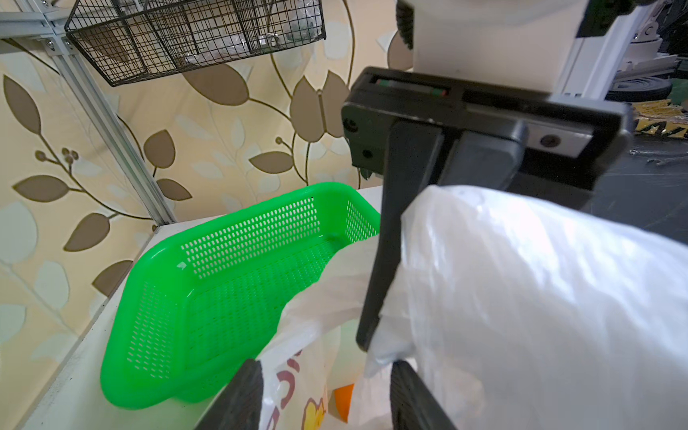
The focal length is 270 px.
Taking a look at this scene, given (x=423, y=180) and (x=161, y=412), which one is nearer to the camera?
(x=423, y=180)

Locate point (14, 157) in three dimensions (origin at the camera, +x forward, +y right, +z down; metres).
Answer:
(0.385, -0.516, -0.084)

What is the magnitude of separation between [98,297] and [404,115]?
2.120 ft

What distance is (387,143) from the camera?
109mm

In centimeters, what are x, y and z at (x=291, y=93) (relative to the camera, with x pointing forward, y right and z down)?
(58.8, -11.9, -25.1)

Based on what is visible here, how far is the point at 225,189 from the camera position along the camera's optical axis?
69.2cm

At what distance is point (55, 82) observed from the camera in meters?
0.47

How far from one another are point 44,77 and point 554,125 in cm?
73.6

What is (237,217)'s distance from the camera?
460 mm

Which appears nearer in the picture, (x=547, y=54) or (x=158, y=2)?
(x=547, y=54)

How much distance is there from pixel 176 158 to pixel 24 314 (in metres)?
0.39

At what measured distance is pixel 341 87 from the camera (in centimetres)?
59.4

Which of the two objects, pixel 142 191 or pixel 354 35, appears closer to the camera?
pixel 354 35

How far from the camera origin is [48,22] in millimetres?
443

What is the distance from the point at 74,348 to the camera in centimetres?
40.7

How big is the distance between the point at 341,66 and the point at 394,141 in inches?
21.13

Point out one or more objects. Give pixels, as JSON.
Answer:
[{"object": "plastic bag", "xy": [546, 314]}]

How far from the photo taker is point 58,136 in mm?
458
